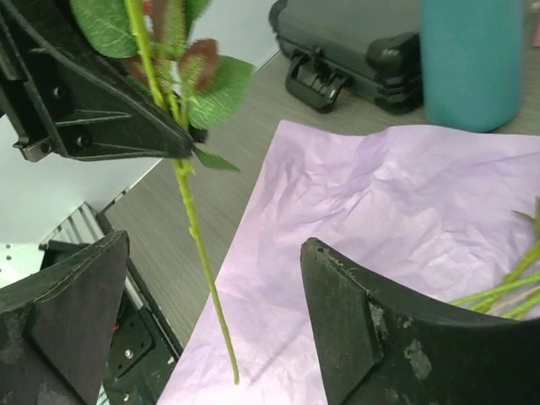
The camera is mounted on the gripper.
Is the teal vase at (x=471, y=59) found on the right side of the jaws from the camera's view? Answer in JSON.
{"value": true}

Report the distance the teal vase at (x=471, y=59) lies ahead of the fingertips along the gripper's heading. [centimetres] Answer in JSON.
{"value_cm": 26.9}

